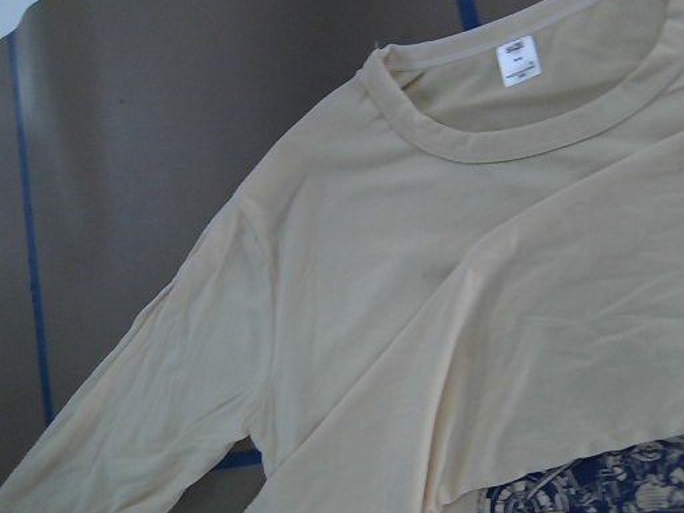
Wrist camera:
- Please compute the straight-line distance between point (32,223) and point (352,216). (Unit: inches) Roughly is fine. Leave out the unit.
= 11
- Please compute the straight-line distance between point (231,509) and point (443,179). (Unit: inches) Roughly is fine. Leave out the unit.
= 10
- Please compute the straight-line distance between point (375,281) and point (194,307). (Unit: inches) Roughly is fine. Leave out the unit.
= 5
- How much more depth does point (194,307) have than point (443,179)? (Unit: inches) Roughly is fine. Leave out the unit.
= 3
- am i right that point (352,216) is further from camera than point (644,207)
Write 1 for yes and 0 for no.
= 1
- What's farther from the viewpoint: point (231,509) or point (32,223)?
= point (32,223)
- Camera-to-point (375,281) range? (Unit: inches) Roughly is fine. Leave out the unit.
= 14
